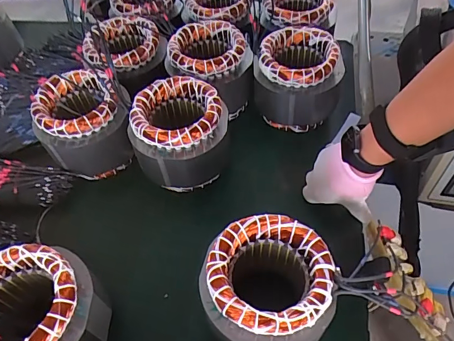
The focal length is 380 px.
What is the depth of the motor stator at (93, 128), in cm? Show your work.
Edges: (88, 69), (89, 179)
True size ~ 17.7 cm
Size in pixels = sqrt((89 - 88)**2 + (179 - 69)**2) = 110 px
Depth = focal length * true size / size in pixels = 380 * 17.7 / 110 = 61.1 cm
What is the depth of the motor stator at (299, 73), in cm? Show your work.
Edges: (299, 26), (299, 132)
True size ~ 18.0 cm
Size in pixels = 132 - 26 = 106 px
Depth = focal length * true size / size in pixels = 380 * 18.0 / 106 = 64.5 cm
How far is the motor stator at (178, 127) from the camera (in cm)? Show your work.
Edges: (178, 76), (178, 192)
True size ~ 18.0 cm
Size in pixels = 192 - 76 = 116 px
Depth = focal length * true size / size in pixels = 380 * 18.0 / 116 = 59.0 cm
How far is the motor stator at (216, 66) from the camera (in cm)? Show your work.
Edges: (169, 38), (249, 99)
True size ~ 17.5 cm
Size in pixels = sqrt((249 - 169)**2 + (99 - 38)**2) = 101 px
Depth = focal length * true size / size in pixels = 380 * 17.5 / 101 = 65.8 cm
